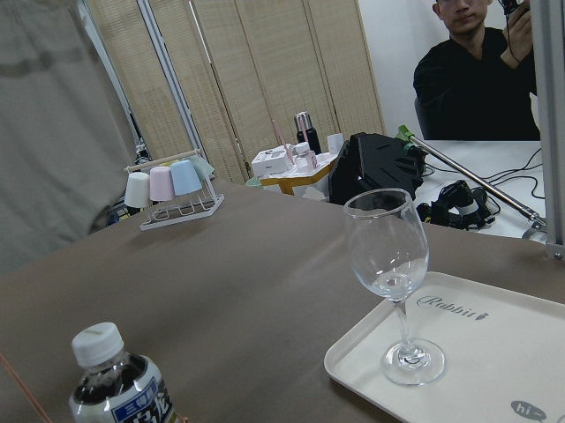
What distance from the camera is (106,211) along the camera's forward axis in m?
1.846

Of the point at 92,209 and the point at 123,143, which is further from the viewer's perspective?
the point at 123,143

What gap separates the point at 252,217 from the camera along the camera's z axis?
3.338ft

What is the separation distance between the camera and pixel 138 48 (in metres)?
1.768

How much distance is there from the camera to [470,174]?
1.001 m

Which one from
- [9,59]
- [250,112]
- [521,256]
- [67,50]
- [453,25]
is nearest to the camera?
[521,256]

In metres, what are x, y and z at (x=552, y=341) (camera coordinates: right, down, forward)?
(0.279, 0.137, 0.422)

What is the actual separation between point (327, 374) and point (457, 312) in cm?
17.8

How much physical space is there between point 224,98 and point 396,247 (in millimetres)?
1678

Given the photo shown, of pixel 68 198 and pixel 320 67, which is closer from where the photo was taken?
pixel 68 198

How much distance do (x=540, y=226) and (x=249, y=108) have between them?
1.559m

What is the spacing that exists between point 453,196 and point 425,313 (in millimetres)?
346

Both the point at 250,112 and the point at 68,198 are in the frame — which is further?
the point at 250,112

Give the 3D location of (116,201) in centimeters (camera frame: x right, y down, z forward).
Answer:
(-76.4, -4.0, 186.3)

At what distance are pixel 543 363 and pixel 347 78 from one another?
229.8 cm

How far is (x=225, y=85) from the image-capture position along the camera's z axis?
6.293 feet

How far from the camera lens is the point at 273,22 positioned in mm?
2169

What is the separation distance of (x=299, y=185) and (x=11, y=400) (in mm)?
837

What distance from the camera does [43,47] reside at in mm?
1662

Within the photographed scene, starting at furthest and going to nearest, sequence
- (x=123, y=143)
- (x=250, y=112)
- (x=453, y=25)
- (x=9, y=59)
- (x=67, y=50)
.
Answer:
(x=250, y=112), (x=123, y=143), (x=67, y=50), (x=9, y=59), (x=453, y=25)

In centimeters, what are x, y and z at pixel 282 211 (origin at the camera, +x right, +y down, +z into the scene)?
(-0.1, 0.2, 99.8)

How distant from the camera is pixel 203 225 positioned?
107.3 cm

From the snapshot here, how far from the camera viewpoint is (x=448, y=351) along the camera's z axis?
45.1 cm
